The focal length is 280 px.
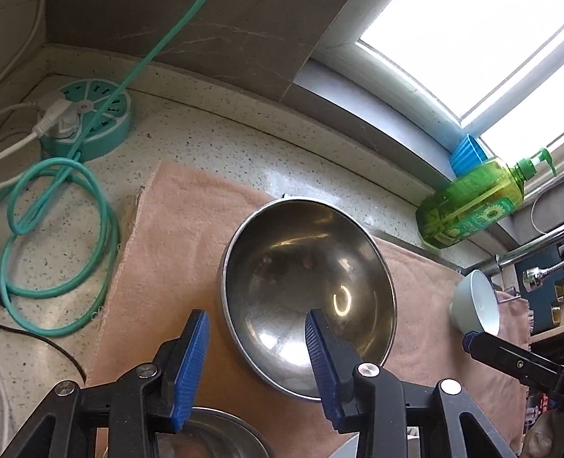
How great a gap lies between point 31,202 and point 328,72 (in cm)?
44.1

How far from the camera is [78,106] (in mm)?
234

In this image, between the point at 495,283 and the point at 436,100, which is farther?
the point at 495,283

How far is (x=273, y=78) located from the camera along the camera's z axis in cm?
32.7

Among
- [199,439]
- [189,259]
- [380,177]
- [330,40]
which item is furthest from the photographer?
[380,177]

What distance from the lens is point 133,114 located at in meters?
0.300

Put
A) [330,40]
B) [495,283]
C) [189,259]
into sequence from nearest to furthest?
1. [189,259]
2. [330,40]
3. [495,283]

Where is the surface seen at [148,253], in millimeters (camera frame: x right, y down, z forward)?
(-104, 18, 204)

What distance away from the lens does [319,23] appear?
257 mm

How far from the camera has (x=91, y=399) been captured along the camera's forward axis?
2.25 inches

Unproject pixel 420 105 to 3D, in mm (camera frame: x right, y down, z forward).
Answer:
(264, -235, 454)

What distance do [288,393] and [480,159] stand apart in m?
0.520

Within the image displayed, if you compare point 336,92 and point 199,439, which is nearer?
point 199,439

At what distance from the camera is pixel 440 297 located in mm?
377

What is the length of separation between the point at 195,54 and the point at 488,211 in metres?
0.484

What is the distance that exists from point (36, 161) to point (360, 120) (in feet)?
1.367

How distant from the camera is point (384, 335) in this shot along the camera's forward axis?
0.204m

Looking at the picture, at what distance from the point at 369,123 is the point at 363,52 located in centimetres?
13.5

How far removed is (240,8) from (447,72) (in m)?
0.411

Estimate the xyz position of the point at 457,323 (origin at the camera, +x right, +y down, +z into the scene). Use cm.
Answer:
(26.8, 13.7, 34.9)

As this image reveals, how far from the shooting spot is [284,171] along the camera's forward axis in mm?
375

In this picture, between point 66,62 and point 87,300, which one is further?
point 66,62

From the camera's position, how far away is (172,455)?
5.43 inches
